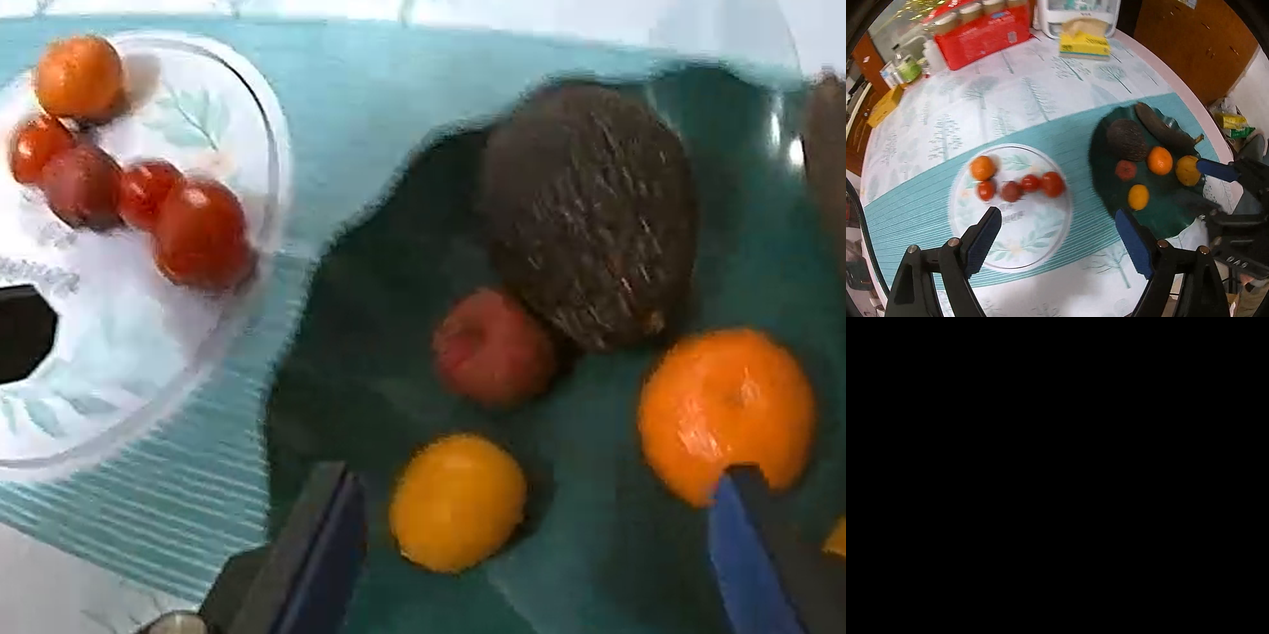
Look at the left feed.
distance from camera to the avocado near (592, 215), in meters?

0.19 m

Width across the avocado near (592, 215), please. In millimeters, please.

57 mm

